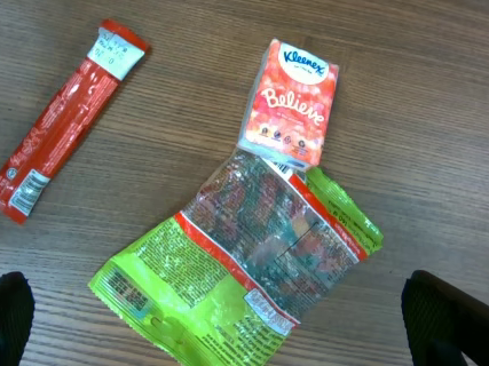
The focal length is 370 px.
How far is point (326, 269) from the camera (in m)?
0.269
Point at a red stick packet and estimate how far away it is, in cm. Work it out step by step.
Position in the image: (10, 192)
Endpoints: (0, 210), (129, 30)
Size in the image = √((129 − 0)² + (210 − 30)²) = 221 px
Physical size ≈ 15.2 cm
Depth = focal length × physical size ÷ size in the image = 370 × 15.2 ÷ 221 = 25.4 cm
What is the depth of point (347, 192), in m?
0.288
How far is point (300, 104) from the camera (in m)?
0.236
